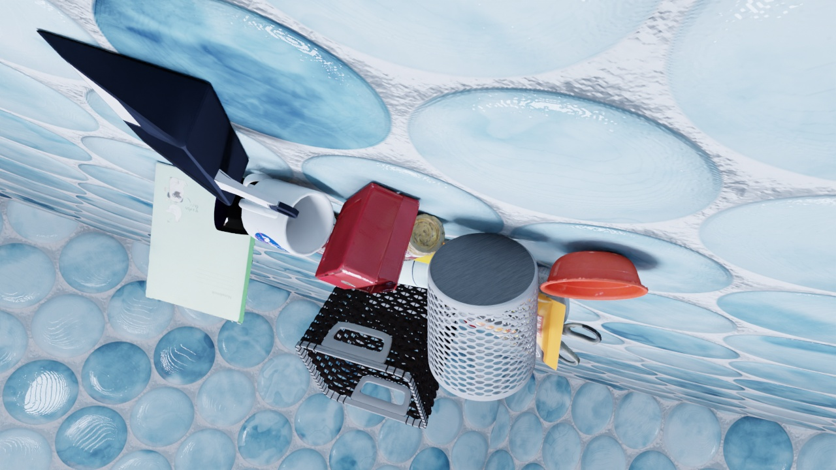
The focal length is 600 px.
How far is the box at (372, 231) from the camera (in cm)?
80.0
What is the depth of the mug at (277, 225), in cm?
82.1
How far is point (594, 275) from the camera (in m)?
0.73
